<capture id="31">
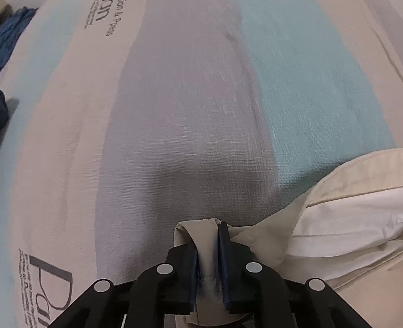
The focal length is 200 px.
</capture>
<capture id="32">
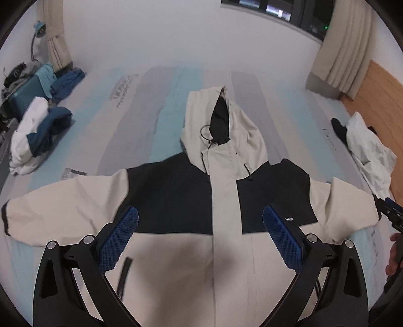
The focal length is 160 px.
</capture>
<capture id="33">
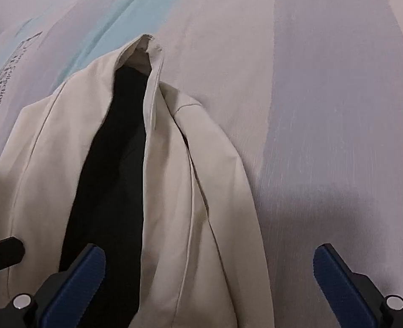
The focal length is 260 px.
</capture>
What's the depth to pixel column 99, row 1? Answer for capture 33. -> 395mm
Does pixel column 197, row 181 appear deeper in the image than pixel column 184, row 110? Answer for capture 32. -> no
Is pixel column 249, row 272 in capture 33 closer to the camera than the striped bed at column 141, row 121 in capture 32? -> yes
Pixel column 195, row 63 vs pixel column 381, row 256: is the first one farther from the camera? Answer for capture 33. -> yes
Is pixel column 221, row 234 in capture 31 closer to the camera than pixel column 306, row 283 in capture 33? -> yes
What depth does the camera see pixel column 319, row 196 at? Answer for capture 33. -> 151mm
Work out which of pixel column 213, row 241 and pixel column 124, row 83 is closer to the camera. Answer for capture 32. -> pixel column 213, row 241
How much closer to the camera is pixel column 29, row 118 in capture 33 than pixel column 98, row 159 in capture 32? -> 203mm
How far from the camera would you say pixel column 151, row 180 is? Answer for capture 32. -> 317mm
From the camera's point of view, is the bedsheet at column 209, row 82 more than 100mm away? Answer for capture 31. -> yes
